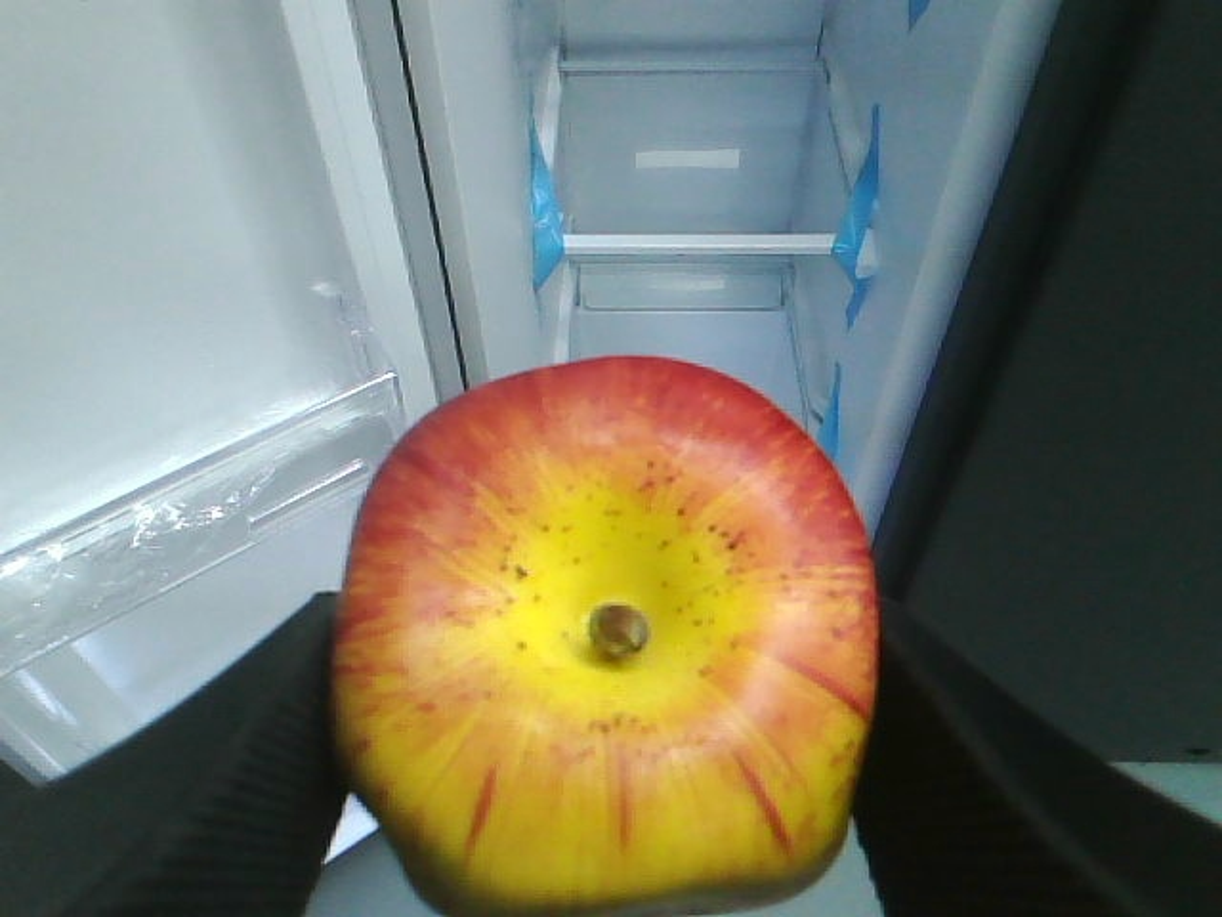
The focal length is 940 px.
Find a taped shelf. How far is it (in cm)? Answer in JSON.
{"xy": [697, 243], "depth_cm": 79.4}
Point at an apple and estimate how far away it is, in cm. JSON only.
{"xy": [608, 629], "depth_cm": 9.5}
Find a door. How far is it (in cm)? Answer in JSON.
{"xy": [172, 287], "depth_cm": 49.3}
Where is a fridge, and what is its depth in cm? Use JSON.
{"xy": [697, 115], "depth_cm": 106.8}
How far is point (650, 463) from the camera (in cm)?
10.2
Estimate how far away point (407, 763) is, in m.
0.08
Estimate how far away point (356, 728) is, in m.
0.09
